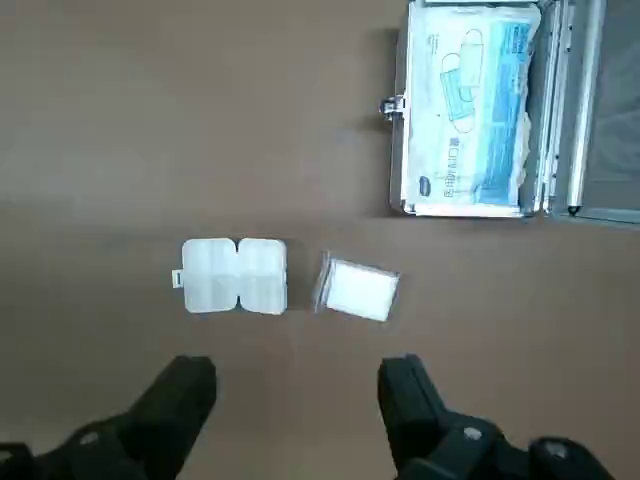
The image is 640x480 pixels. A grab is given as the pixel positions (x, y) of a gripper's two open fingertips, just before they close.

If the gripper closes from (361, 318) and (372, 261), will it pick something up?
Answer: Yes

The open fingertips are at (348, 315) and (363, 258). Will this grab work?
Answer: Yes

